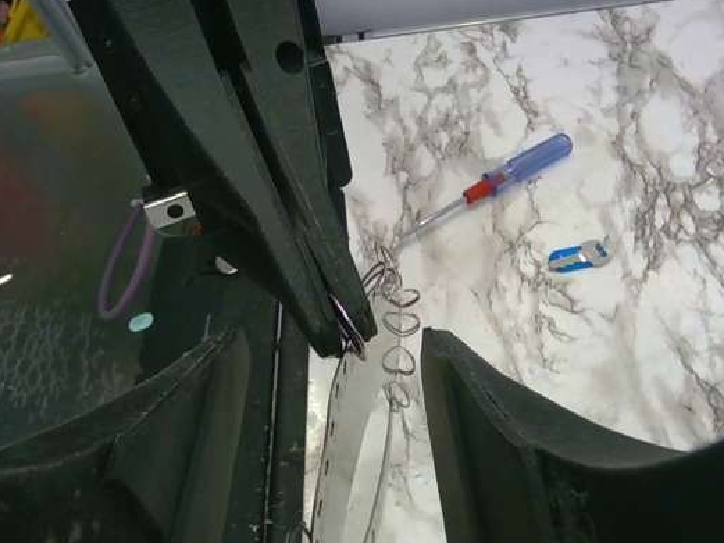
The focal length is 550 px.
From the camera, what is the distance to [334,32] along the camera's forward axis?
2.387ft

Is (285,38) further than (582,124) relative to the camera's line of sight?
No

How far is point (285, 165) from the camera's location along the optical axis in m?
0.149

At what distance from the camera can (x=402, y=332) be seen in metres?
0.462

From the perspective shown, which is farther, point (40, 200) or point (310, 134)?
point (40, 200)

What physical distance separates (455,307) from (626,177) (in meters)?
0.211

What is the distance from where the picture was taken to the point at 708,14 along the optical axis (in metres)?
0.612

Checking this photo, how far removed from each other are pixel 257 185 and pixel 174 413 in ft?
0.242

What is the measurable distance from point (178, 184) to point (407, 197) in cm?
35.8

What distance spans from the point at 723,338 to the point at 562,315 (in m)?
0.119

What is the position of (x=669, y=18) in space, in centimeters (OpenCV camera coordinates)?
(34.9, -28.8, 61.8)

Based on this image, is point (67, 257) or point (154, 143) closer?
point (154, 143)

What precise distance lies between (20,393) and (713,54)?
2.524 ft

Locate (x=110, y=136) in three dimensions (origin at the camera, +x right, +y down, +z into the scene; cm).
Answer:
(-30.3, -16.2, 64.6)

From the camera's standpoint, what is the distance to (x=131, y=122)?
179 millimetres

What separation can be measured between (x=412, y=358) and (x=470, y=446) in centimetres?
35.9

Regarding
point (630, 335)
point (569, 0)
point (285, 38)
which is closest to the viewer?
point (285, 38)

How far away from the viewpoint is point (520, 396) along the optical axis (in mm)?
95

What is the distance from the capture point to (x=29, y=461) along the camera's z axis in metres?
0.064

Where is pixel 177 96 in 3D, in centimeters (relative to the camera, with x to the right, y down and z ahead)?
(-4.9, -4.7, 14.4)

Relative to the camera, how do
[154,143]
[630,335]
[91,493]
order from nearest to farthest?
[91,493], [154,143], [630,335]

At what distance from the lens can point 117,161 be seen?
622mm

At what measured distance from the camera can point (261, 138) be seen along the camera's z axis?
154 millimetres
